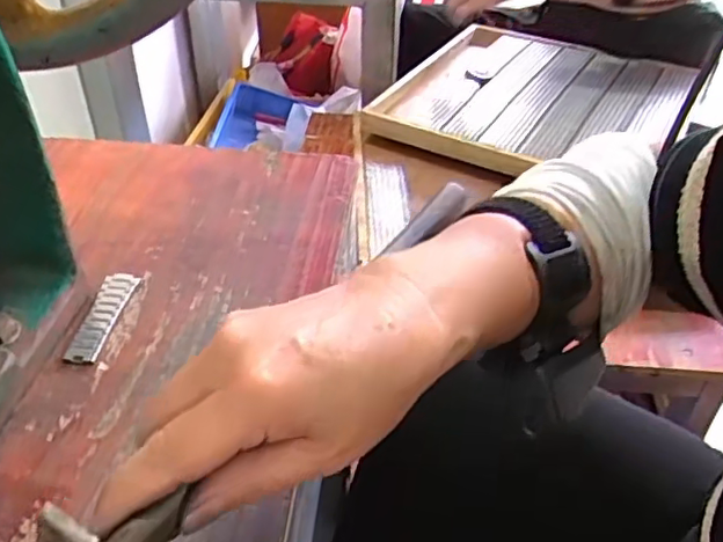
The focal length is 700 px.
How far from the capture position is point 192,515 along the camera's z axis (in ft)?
0.789

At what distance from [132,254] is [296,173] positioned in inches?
5.65

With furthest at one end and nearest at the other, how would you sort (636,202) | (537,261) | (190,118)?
(190,118) > (636,202) > (537,261)

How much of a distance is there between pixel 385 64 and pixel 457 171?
323 millimetres

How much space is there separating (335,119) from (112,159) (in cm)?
57.4

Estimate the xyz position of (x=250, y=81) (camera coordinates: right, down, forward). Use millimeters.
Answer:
(-275, -471, 1750)

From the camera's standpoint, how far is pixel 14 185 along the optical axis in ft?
1.278

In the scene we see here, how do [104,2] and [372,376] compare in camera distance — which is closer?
[372,376]

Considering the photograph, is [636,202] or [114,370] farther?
[114,370]

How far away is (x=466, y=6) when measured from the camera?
1062 mm

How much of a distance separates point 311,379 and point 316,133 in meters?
0.900

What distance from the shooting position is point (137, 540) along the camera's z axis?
9.08 inches

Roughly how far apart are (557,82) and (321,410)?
0.965m

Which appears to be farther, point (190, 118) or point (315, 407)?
point (190, 118)

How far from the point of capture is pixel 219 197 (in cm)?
51.8

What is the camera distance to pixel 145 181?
53.2 centimetres

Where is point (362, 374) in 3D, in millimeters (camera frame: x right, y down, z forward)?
(0, 36, 242)

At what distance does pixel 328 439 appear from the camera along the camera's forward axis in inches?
9.53

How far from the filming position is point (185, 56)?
1.549 meters

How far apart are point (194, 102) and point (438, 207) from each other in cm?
139.8

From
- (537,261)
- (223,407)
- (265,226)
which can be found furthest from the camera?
(265,226)

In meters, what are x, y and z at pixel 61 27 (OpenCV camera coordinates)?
(-0.168, -0.137, 0.394)

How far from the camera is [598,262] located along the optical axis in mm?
332
